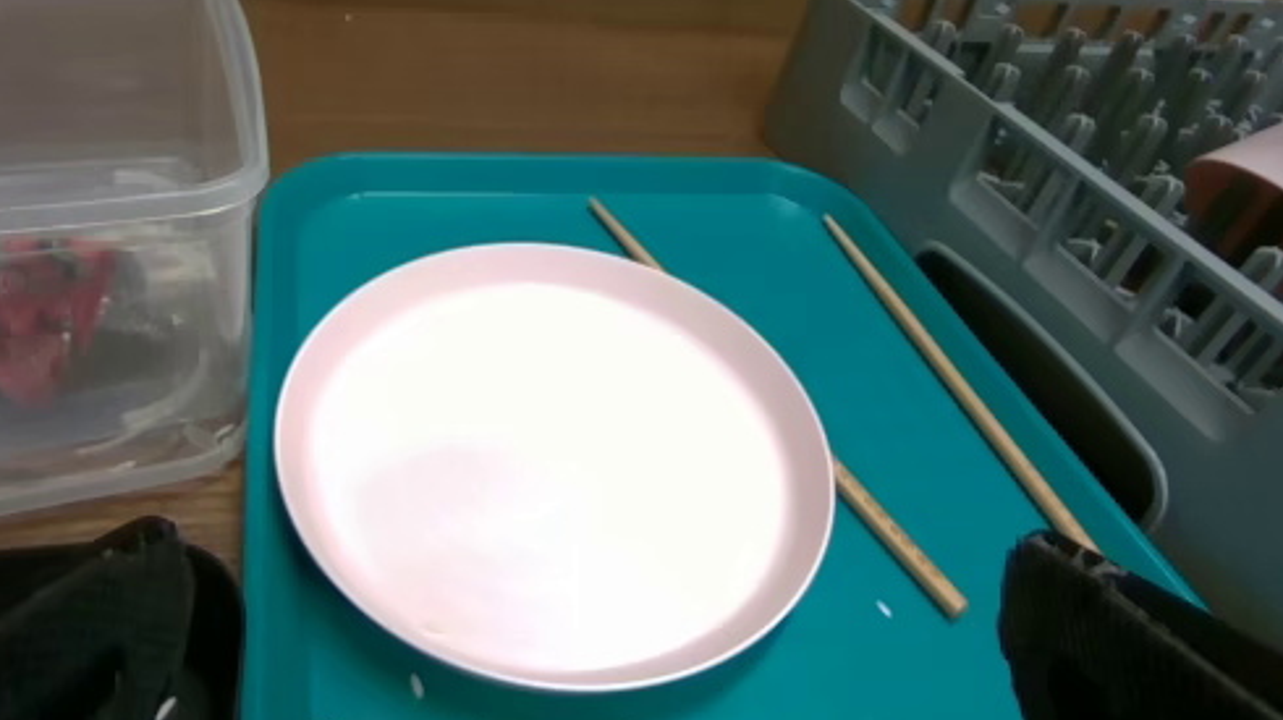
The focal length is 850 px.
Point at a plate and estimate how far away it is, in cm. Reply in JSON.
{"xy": [559, 483], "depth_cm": 28.6}
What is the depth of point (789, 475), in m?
0.298
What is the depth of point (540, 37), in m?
0.578
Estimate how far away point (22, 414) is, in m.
0.245
